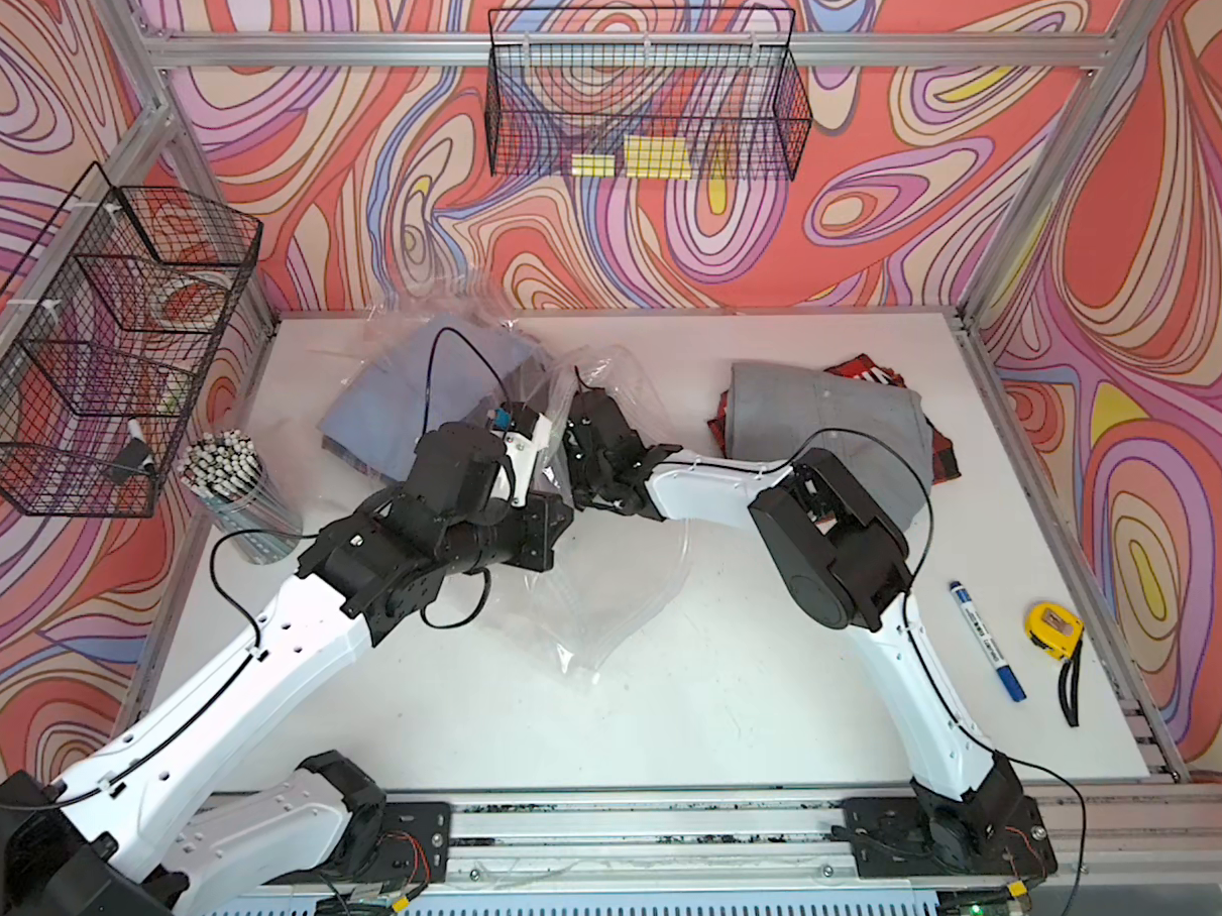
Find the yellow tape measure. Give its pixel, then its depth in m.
(1049, 626), 0.869 m
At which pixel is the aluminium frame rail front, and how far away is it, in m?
(1140, 838), 0.769 m
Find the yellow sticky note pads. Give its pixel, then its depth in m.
(644, 160), 0.847 m
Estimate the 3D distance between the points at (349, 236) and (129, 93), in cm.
33.5
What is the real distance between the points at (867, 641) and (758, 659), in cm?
27.9
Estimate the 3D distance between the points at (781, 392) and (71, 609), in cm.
90.3
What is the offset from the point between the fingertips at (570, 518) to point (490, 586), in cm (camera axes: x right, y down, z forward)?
-6.9, 4.5, -9.0
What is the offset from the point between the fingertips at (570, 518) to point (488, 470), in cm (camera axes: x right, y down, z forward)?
-6.0, -6.9, -17.9
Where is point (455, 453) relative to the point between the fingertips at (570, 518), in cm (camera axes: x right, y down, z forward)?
-8.1, -8.4, -20.3
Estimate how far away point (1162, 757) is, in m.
0.822
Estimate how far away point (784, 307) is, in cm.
126.5
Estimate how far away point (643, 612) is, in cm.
82.8
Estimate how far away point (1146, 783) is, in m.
0.806
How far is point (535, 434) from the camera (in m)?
0.686
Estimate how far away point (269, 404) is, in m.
1.142
